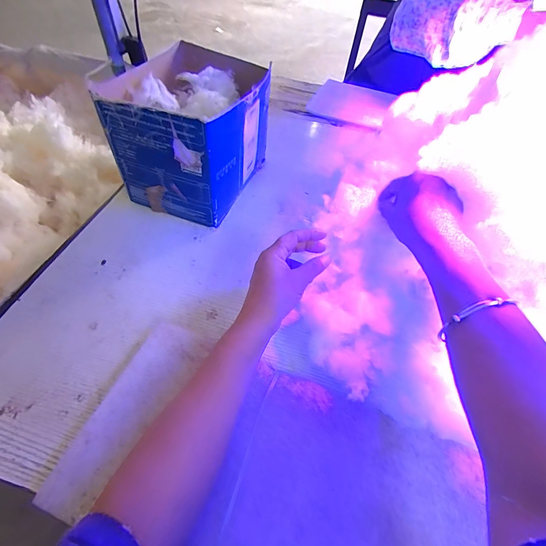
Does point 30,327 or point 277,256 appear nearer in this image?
point 277,256

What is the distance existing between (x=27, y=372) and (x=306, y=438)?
324mm

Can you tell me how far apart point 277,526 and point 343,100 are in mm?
869

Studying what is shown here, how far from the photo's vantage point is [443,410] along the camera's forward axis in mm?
304

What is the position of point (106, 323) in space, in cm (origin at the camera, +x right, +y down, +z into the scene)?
(-21.9, 6.6, 39.6)

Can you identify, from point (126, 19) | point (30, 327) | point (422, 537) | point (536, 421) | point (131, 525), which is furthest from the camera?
point (126, 19)

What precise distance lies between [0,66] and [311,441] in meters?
1.33

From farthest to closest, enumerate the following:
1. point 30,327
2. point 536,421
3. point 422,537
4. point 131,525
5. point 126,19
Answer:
1. point 126,19
2. point 30,327
3. point 422,537
4. point 131,525
5. point 536,421

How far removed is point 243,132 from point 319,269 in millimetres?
254

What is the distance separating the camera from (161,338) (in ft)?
1.21

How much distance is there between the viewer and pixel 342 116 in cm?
75.6

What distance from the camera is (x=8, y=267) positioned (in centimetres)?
63.2

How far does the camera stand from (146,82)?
1.472 feet

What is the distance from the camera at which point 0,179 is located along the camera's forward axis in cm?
68.5

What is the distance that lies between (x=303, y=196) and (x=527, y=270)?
1.199 feet

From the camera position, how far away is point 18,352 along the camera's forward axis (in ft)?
1.18

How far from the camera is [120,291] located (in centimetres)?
42.7

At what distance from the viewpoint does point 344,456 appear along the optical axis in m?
0.30

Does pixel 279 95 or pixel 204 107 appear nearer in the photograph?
pixel 204 107

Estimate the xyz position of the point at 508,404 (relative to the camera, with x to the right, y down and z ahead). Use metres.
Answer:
(0.158, 0.088, 0.201)

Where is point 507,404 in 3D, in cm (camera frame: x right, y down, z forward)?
(15.7, 8.8, 20.1)

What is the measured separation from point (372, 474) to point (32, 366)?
39.1 cm

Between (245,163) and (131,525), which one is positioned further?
(245,163)
